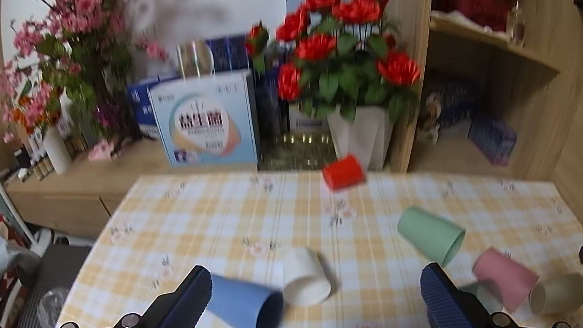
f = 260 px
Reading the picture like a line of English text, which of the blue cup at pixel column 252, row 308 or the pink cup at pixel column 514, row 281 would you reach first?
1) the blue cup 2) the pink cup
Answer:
1
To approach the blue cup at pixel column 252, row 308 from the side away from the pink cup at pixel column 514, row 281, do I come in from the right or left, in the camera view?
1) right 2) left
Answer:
2
